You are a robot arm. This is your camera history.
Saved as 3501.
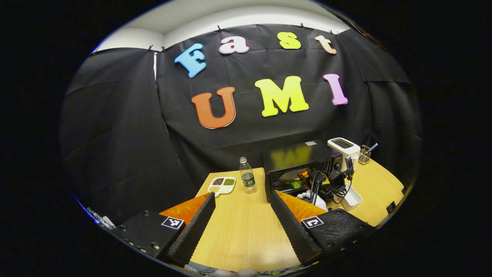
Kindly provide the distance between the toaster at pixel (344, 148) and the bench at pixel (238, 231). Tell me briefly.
Looks like 61.4 cm.
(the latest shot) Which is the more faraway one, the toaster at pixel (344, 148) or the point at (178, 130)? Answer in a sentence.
The more distant is the point at (178, 130).
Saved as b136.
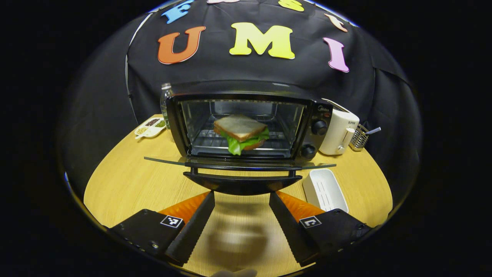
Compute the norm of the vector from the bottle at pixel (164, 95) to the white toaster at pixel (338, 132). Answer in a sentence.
The distance is about 50.5 cm.
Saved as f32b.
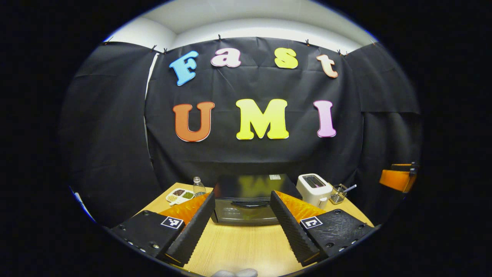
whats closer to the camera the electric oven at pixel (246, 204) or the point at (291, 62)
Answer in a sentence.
The electric oven at pixel (246, 204) is the nearer one.
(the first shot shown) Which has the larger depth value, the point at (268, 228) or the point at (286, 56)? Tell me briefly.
Probably the point at (286, 56).
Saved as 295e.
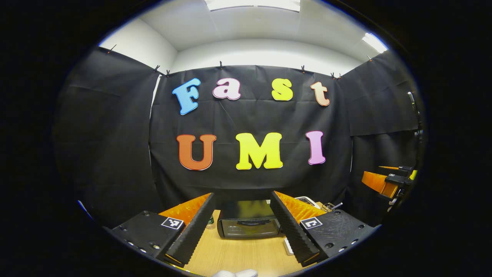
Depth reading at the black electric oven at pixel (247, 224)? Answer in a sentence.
It's about 37.4 cm away.
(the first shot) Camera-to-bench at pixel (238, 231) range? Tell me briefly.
33.1 cm or so.
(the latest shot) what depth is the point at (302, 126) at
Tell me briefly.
Roughly 86.1 cm.
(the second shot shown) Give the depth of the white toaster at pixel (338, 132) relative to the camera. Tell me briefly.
Approximately 26.5 cm.
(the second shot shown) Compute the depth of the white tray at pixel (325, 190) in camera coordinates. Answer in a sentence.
It's 21.1 cm away.
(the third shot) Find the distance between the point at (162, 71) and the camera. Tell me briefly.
Roughly 66.7 cm.
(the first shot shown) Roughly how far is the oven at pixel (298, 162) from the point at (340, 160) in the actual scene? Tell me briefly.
Approximately 18.9 cm.
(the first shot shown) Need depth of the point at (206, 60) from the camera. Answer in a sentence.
The depth is 66.7 cm.
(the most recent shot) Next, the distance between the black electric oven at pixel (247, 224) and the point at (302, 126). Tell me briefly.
Looks like 81.8 cm.
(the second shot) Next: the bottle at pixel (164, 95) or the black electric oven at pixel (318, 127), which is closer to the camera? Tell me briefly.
The black electric oven.
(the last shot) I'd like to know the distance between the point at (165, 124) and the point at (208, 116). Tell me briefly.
About 36.1 cm, straight-line.
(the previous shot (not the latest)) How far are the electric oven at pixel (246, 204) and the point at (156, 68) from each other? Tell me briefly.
~122.6 cm
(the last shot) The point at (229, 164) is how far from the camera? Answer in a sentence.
It's 81.8 cm away.
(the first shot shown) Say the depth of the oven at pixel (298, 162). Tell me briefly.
Depth: 40.8 cm.
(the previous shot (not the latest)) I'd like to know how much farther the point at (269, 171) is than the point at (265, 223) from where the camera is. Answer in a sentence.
My estimate is 35.2 cm.
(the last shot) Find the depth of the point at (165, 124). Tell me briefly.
Depth: 81.1 cm.
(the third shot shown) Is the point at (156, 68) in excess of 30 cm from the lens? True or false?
True.
